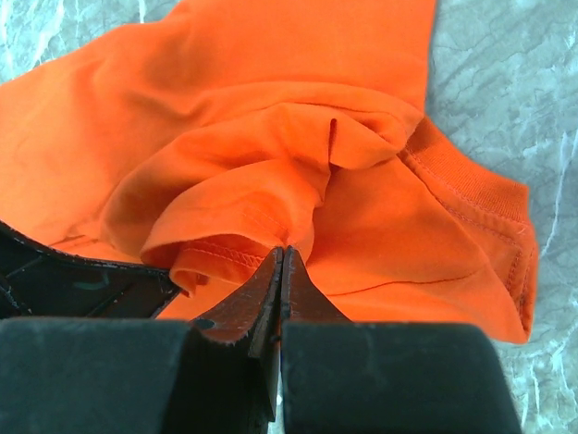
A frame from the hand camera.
What's the distance from my viewpoint to point (338, 111), in millimetres? -> 159mm
Which has the lower depth value, point (210, 105) or point (416, 117)? -> point (416, 117)
Give me the depth of point (352, 205). Use millimetres. -> 189mm
Figure out whether point (4, 252) or point (340, 252) is nearer the camera. -> point (4, 252)
What's the range from the camera to point (245, 206), in millimetres? -> 165mm
